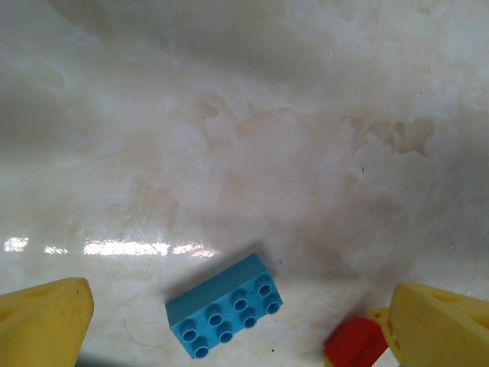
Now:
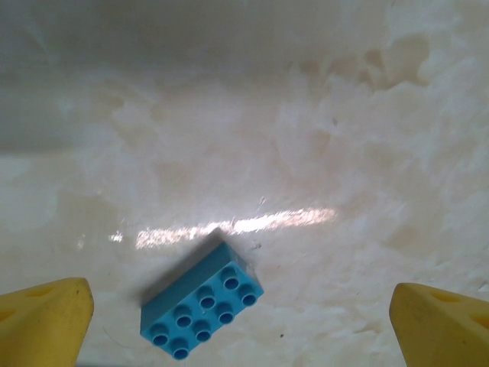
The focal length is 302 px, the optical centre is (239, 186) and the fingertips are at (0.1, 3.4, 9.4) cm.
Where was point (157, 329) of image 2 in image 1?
[189, 325]
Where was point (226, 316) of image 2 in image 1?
[250, 321]
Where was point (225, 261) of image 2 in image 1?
[260, 268]
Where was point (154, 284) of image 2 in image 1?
[185, 281]
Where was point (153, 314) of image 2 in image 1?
[182, 311]
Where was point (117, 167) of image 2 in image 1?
[193, 166]
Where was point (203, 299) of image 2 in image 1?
[238, 300]
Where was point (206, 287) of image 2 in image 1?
[242, 291]
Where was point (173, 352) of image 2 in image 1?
[194, 350]
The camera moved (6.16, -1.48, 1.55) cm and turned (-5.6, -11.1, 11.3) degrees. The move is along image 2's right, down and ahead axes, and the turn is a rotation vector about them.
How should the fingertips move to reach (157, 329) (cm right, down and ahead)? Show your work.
Match in image 1: (189, 325)
Lens distortion: small
Corrected for the turn = (189, 325) rotated by (5.6, 11.1, -11.3) degrees = (272, 291)
Shift in x = 272 - 157 = 115 px
Pixels from centre = 272 - 239 = 33 px
Depth = (focal length · move right - pixels from centre · move ahead) / shift = (302 · 6.16 - 33 · 1.55) / 115 = (1860.32 - 51.15) / 115 = 1809.17 / 115 = 15.7 cm
Right of the camera ≈ -4.3 cm
Down from the camera ≈ 7.6 cm
Offset = (right, down, depth) - fingertips = (-4.3, 7.6, 15.7) - (0.1, 3.4, 9.4) = (-4.4, 4.2, 6.3) cm
Would closing now pinch that exact spot? no
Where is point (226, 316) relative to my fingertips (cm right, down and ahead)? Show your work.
Match in image 1: (250, 321)
Lens distortion: small
Corrected for the turn = (250, 321) rotated by (5.6, 11.1, -11.3) degrees = (332, 281)
Shift in x = 332 - 226 = 106 px
Pixels from centre = 332 - 239 = 93 px
Depth = (focal length · move right - pixels from centre · move ahead) / shift = (302 · 6.16 - 93 · 1.55) / 106 = (1860.32 - 144.15) / 106 = 1716.17 / 106 = 16.2 cm
Right of the camera = (x - centre x) · depth / focal length = (226 - 239) · 16.2 / 302 = -0.7 cm
Down from the camera = (y - centre y) · depth / focal length = (316 - 186) · 16.2 / 302 = 7.0 cm
Offset = (right, down, depth) - fingertips = (-0.7, 7.0, 16.2) - (0.1, 3.4, 9.4) = (-0.8, 3.6, 6.8) cm
Would closing now pinch that exact spot? no
